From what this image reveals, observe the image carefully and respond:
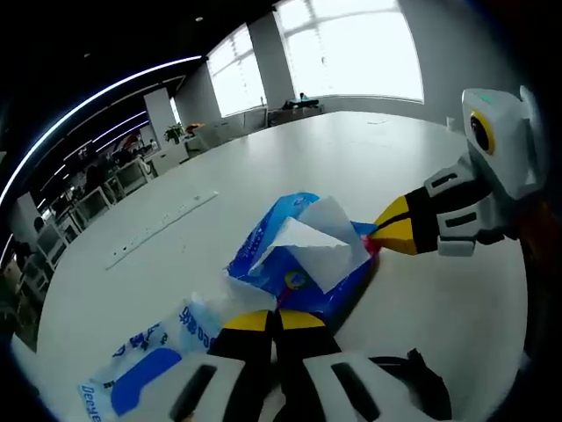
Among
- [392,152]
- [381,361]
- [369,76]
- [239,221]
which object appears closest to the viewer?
[381,361]

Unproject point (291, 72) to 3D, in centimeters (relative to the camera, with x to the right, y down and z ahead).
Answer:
(17.1, -209.2, 196.8)

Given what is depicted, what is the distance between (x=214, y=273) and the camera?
0.20 meters

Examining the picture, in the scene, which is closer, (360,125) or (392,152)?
(392,152)

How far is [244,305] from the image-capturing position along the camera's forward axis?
0.16 meters

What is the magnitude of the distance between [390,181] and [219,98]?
437.6cm

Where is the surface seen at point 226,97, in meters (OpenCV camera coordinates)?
(-1.116, -2.646, 3.164)

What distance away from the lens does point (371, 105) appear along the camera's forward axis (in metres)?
1.54

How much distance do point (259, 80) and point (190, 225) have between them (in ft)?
10.44

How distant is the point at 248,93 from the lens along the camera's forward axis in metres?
2.75

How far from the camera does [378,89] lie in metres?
1.38

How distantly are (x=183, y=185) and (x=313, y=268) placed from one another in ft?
1.76

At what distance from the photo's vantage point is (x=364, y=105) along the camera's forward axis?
1.59 meters

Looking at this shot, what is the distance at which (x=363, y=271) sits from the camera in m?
0.14

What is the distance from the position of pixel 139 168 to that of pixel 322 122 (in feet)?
8.45

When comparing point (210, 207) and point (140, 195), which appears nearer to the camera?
point (210, 207)

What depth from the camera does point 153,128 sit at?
3.62 metres
